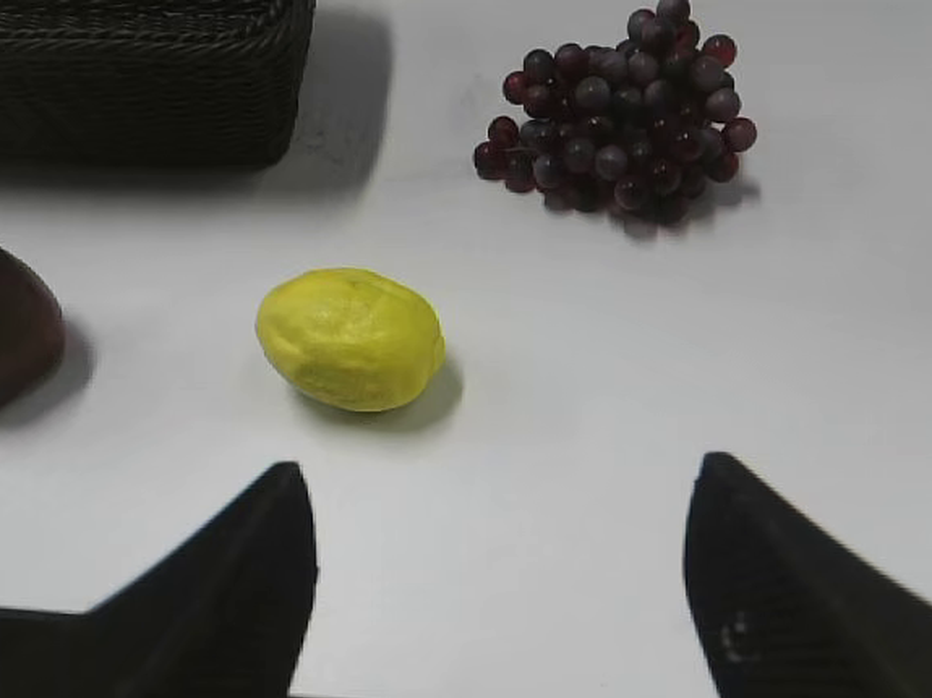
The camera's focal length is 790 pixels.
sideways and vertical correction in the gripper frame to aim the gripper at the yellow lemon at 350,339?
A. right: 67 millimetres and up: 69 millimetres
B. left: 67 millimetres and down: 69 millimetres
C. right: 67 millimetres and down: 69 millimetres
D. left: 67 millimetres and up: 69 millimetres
B.
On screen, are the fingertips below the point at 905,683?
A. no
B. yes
A.
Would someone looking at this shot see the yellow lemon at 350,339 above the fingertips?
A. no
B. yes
B.
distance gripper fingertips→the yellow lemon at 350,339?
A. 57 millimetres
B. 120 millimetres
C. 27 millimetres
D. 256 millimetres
D.
